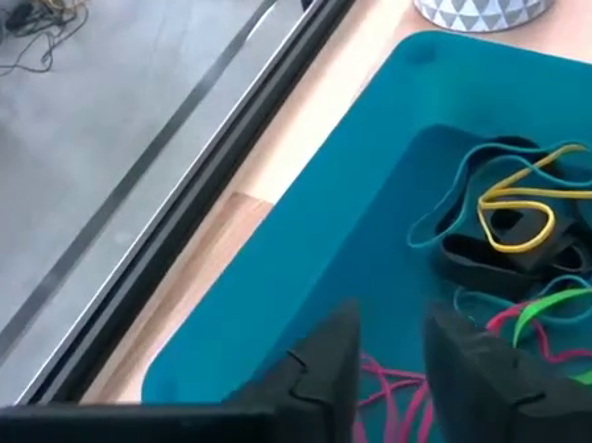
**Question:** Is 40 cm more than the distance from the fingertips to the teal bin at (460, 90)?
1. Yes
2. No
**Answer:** 1

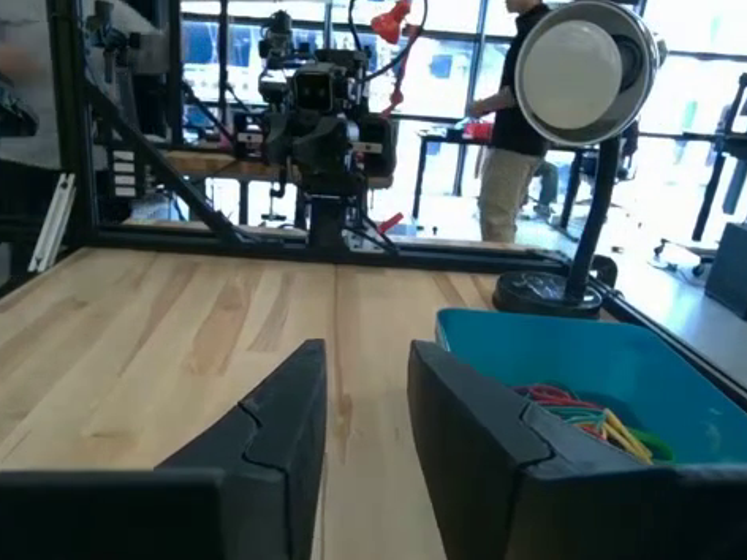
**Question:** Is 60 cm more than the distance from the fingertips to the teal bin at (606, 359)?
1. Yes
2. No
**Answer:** 1

